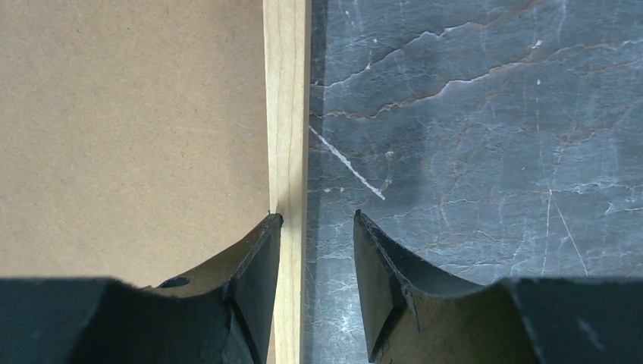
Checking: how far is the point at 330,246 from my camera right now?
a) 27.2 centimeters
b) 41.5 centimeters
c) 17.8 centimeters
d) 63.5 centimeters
c) 17.8 centimeters
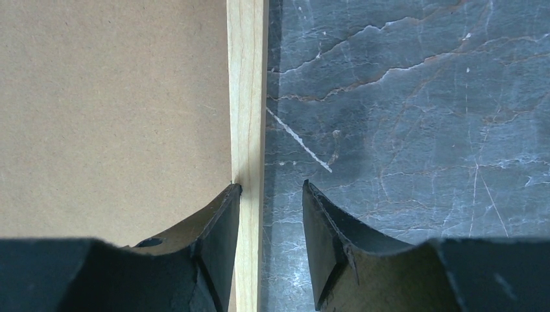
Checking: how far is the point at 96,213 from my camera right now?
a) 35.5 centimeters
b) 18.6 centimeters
b) 18.6 centimeters
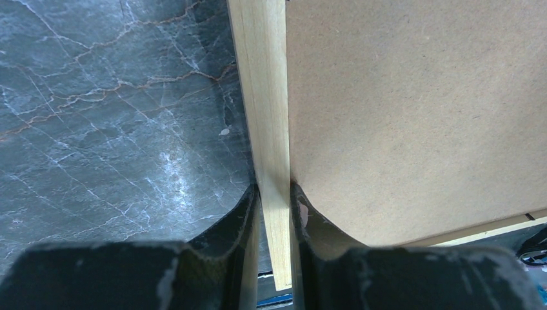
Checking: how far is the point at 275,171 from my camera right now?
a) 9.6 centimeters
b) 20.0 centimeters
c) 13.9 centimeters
c) 13.9 centimeters
